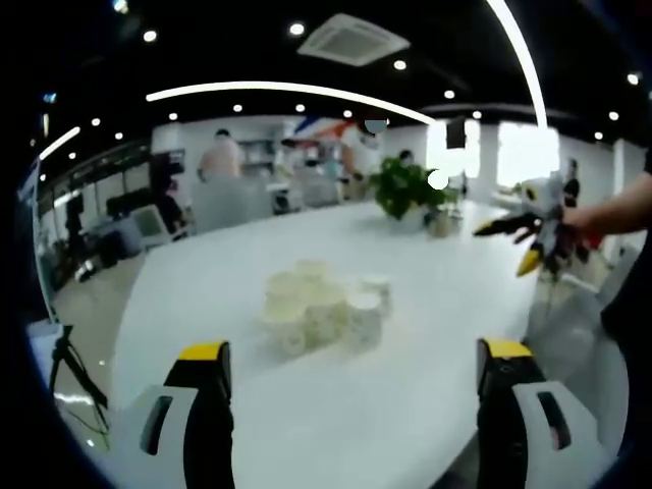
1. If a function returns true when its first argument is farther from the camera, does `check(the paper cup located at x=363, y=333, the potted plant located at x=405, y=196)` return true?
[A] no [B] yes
A
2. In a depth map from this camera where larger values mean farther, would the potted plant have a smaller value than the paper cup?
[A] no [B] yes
A
